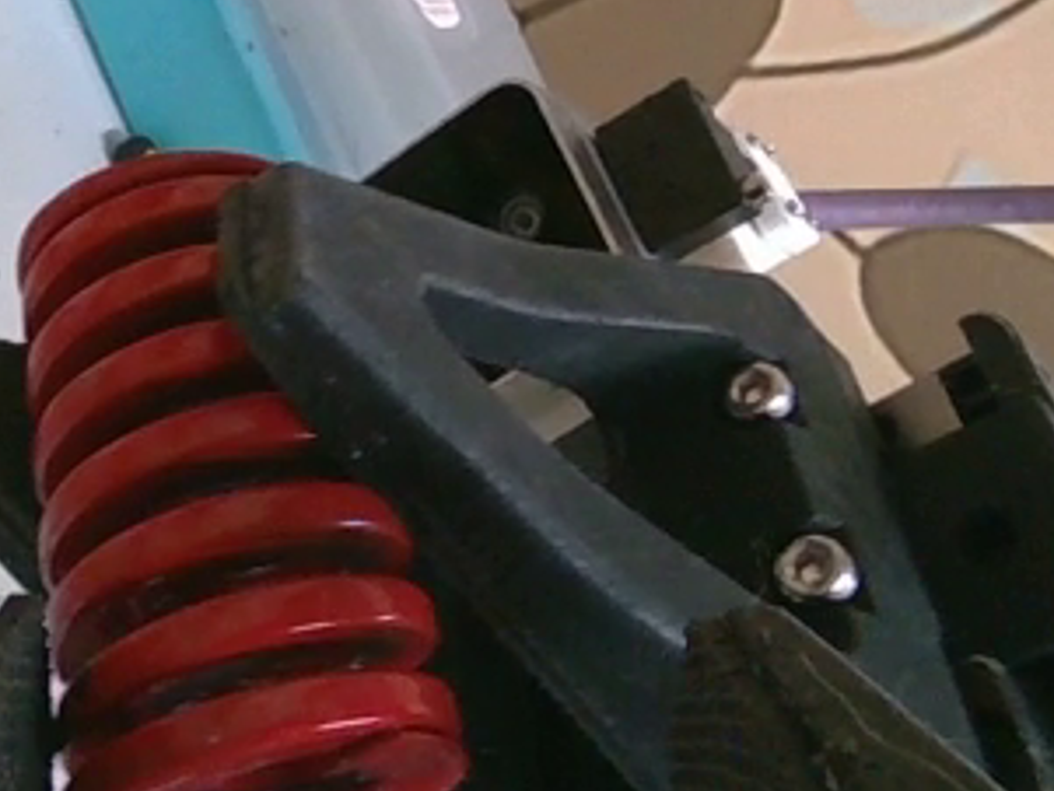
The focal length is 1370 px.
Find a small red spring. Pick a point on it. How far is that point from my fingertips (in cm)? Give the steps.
Where the fingertips would meet: at (382, 685), depth ≈ 9.5 cm
Small red spring: at (236, 617), depth ≈ 9.7 cm
Forward = object depth - fingertip depth = 9.7 - 9.5 = 0.2 cm
Right of the fingertips ≈ -1.0 cm
Down from the fingertips ≈ -0.4 cm
Total distance = √(forward² + right² + down²) = √(0.2² + (-1.0)² + (-0.4)²) = 1.1 cm
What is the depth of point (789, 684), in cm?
7.6
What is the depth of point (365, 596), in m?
0.100
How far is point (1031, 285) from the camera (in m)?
0.579
